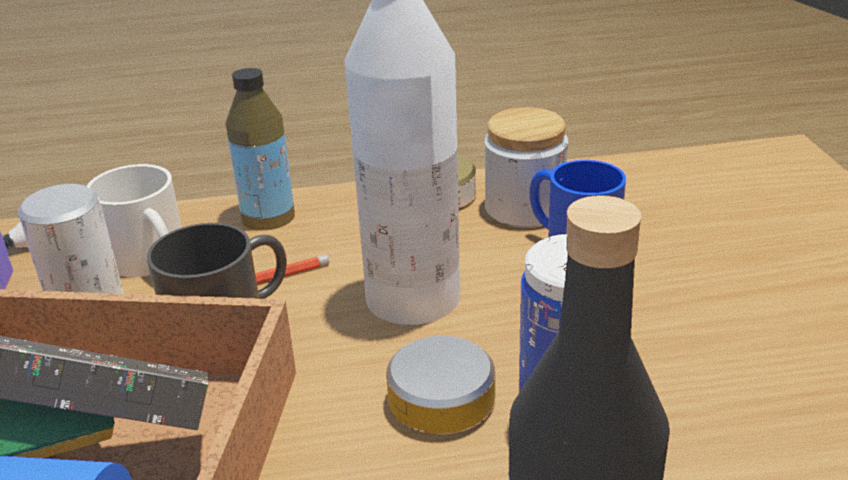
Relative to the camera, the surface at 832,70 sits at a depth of 316.4 centimetres.
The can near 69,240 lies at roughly 77.2 centimetres from the camera.
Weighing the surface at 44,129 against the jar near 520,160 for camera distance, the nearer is the jar near 520,160.
